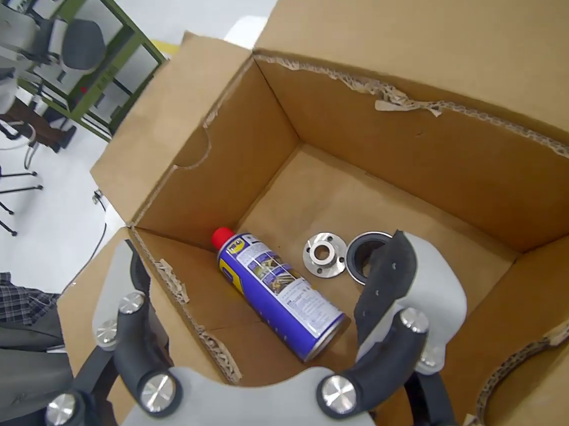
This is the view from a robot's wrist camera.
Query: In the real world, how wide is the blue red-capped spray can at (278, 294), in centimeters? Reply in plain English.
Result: I'd estimate 6.2 centimetres.
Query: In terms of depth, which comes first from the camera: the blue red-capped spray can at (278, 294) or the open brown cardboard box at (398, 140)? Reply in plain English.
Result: That's the open brown cardboard box.
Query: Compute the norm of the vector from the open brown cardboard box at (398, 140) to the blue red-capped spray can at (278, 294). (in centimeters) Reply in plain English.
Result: Around 18.5 centimetres.
